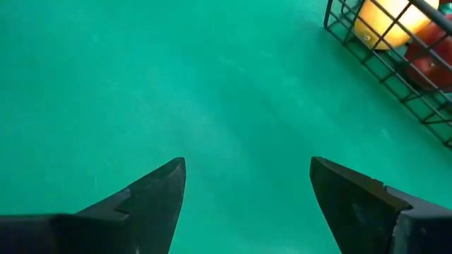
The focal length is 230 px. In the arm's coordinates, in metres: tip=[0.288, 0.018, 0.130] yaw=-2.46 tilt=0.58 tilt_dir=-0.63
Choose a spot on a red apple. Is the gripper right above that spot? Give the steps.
Red apple: at (432, 69)
Going straight down, the gripper lands at: (261, 171)
Error right in the image ≈ 0.155 m
Error up in the image ≈ 0.089 m
Image right, in the arm's axes = (cos(yaw), sin(yaw)) = (cos(-2.46), sin(-2.46)) = (-0.777, -0.630)
Image up, in the arm's axes = (-sin(yaw), cos(yaw)) = (0.630, -0.777)
Move = error right × image right + error up × image up = 0.155 × (-0.777, -0.630) + 0.089 × (0.630, -0.777) = (-0.064, -0.167) m
Goal = tip + move = (0.288, 0.018) + (-0.064, -0.167) = (0.224, -0.149) m
Length of the move = √((-0.064)² + (-0.167)²) = 0.179 m
Lined up (within 0.02 m)? 0.179 ≥ 0.02, so no
